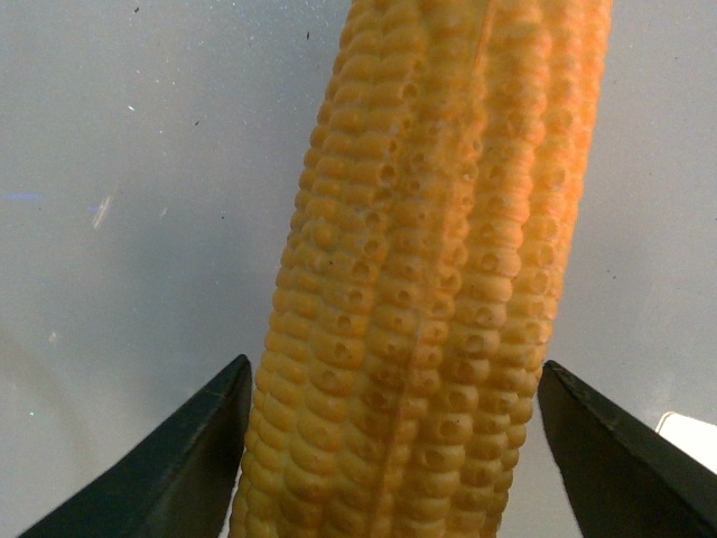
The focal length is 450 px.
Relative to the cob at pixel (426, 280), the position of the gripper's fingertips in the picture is lower.
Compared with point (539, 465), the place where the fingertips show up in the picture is higher.
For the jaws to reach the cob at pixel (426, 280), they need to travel 2mm right, 36mm up and 19mm back.
